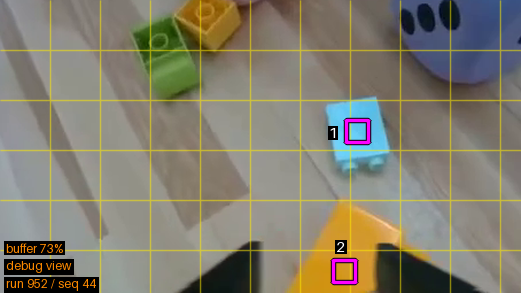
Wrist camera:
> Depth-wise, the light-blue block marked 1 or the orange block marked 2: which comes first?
the orange block
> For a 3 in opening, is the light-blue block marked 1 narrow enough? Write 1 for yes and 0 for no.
1
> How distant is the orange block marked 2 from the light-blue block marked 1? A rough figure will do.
About 3 in.
